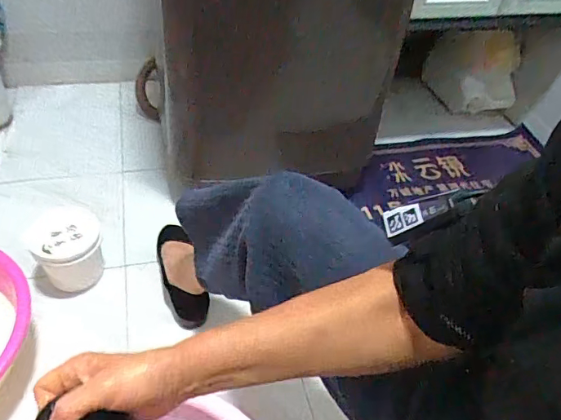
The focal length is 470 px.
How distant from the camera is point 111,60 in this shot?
1486 millimetres

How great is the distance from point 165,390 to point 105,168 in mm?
886

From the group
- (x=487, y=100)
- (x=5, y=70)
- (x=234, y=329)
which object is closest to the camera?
(x=234, y=329)

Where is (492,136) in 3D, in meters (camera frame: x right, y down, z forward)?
(0.629, -0.219, 1.401)

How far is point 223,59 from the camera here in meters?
1.011

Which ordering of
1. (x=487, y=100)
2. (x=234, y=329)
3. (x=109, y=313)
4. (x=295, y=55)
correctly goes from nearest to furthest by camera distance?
(x=234, y=329), (x=109, y=313), (x=295, y=55), (x=487, y=100)

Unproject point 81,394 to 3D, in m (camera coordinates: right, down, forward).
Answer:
(-0.152, 0.141, 0.354)

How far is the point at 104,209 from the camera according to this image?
106.0 cm

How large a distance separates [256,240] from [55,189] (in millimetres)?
747

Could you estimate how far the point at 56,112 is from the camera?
1317 mm

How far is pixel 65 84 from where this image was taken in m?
1.428

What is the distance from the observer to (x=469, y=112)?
1427mm

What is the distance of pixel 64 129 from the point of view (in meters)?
1.277

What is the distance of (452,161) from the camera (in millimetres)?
1325

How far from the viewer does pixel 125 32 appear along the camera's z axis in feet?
4.556

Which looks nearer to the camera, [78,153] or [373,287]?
[373,287]

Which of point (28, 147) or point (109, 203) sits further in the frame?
point (28, 147)

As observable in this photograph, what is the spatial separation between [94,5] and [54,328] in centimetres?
90.8

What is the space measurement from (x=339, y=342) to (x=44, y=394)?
9.95 inches

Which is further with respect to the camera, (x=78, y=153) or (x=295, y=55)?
(x=78, y=153)

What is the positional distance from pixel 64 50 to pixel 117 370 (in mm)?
1287

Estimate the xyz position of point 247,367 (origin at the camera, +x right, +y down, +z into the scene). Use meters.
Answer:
(-0.029, 0.136, 0.404)

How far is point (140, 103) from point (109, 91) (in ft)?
0.497
